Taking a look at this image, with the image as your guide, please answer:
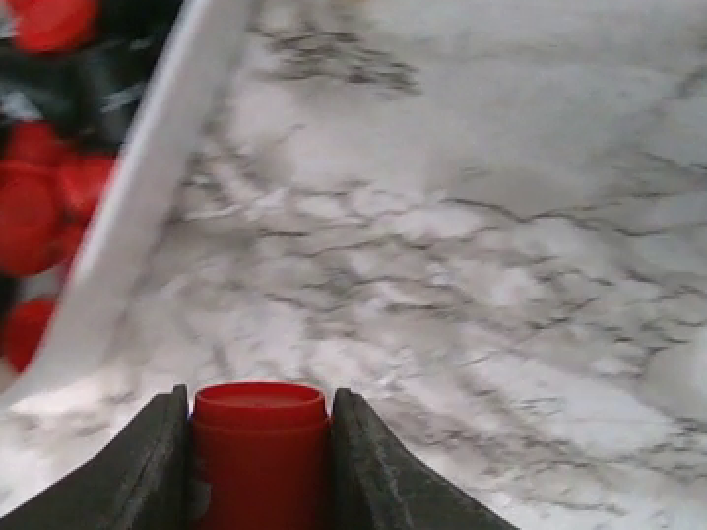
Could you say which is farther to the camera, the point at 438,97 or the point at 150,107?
the point at 438,97

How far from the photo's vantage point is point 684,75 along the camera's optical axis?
1.004 ft

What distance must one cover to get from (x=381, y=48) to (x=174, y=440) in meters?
0.252

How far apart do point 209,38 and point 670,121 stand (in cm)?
17.6

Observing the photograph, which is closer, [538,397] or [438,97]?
[538,397]

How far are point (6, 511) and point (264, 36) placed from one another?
0.805 ft

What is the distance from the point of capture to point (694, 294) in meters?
0.292

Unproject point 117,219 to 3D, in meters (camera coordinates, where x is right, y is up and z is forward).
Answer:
(-0.088, 0.017, 0.282)

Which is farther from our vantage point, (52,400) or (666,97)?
(52,400)

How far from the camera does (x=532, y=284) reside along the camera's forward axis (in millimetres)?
305

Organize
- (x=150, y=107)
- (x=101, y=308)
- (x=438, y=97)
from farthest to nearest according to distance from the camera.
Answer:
(x=438, y=97), (x=101, y=308), (x=150, y=107)

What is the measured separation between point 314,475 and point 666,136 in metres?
0.232

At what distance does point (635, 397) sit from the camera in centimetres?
29.1

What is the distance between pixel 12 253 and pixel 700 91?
279 mm

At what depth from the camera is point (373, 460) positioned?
0.105 m

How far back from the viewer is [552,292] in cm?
30.3

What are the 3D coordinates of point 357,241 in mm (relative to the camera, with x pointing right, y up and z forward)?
(1, 9, 322)

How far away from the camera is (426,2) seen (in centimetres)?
33.2

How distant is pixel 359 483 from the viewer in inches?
3.93

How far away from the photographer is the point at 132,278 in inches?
12.79

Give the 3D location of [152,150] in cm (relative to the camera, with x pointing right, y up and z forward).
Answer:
(-7.6, 4.3, 28.8)

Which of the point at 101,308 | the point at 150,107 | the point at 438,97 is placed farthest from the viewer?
the point at 438,97

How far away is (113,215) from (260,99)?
0.316 feet
